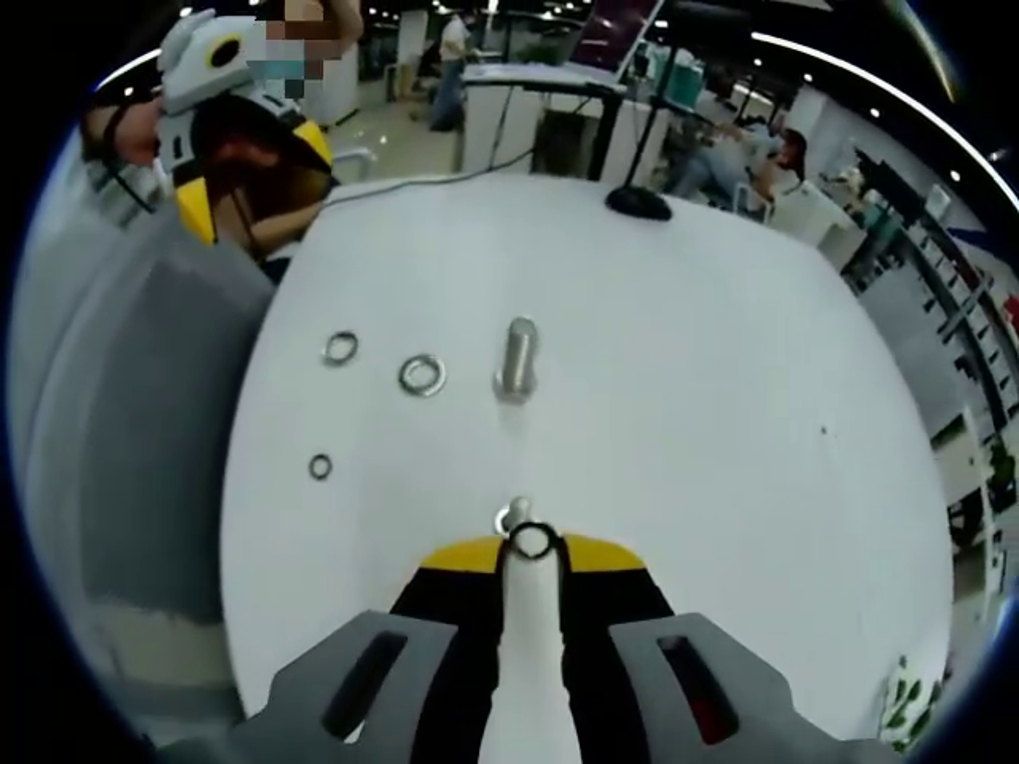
Query: Tell me if the small washer at [422, 362] would slide into a 2 centimeters opening without touching the sides.
Result: Nope
